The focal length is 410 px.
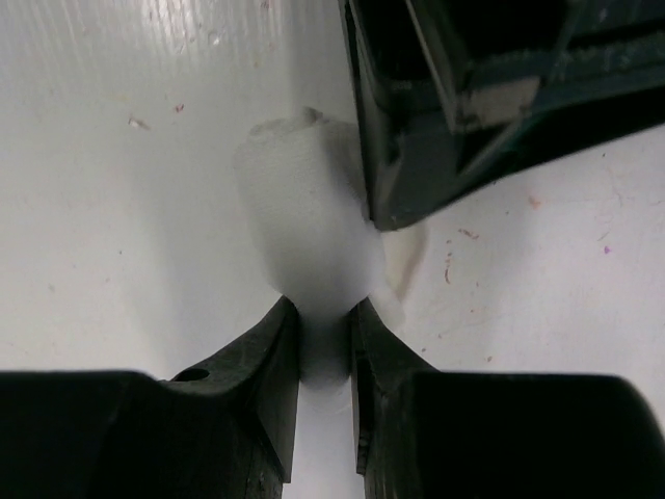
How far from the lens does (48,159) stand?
136mm

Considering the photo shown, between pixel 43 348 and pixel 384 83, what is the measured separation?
175 millimetres

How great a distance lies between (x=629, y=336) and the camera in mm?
185

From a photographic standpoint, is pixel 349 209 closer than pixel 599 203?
Yes

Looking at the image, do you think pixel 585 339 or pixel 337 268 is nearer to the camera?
pixel 337 268

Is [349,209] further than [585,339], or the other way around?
[585,339]

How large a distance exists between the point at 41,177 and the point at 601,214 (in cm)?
20.8

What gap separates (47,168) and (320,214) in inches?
3.74

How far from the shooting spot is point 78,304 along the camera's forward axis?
15.7 centimetres

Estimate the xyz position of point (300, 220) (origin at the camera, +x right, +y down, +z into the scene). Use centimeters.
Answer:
(-1.3, -0.9, 13.4)

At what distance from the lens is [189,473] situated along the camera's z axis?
54 millimetres

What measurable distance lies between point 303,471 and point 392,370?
15.4 cm

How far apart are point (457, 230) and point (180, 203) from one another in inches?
4.09

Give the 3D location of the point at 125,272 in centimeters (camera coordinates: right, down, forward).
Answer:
(-8.2, 1.0, 15.4)

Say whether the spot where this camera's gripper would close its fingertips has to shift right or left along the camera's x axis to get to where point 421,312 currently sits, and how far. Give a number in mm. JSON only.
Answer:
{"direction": "right", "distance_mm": 39}

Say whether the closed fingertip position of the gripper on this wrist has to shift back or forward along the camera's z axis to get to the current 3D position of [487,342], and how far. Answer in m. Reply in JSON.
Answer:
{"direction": "forward", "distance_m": 0.031}

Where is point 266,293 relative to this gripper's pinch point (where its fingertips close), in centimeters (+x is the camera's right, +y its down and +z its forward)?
(-2.4, 0.0, 1.3)

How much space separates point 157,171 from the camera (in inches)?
5.54

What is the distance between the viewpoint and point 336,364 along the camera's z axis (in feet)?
0.483

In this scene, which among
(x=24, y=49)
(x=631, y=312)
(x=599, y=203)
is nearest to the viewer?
(x=24, y=49)

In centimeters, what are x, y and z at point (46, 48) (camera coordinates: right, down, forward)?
(-9.1, -6.1, 12.4)

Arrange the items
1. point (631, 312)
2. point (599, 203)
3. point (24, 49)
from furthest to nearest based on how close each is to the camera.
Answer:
point (631, 312) > point (599, 203) > point (24, 49)

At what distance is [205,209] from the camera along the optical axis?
14.7cm

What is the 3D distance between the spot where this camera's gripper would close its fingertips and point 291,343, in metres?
0.030

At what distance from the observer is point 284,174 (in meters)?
0.131

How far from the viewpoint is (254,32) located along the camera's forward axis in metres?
0.127

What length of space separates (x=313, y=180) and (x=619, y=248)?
13.2 centimetres
